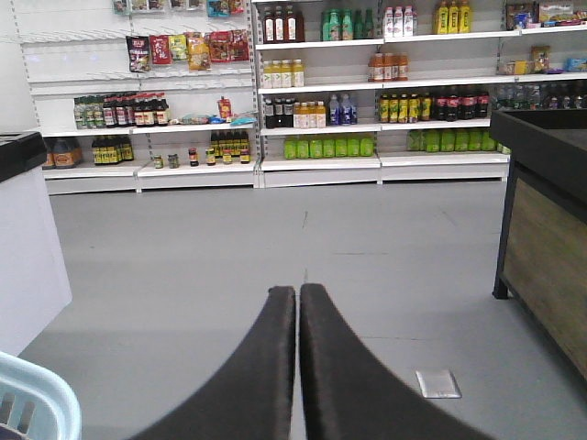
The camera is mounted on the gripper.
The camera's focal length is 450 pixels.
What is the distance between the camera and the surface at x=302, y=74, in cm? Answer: 324.4 centimeters
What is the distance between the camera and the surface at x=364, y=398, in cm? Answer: 6.9 centimeters
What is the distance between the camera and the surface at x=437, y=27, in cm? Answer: 323.1 centimeters
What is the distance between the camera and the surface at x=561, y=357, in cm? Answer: 137.9 centimeters
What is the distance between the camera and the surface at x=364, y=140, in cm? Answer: 348.5 centimeters
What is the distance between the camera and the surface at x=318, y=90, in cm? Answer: 327.1 centimeters
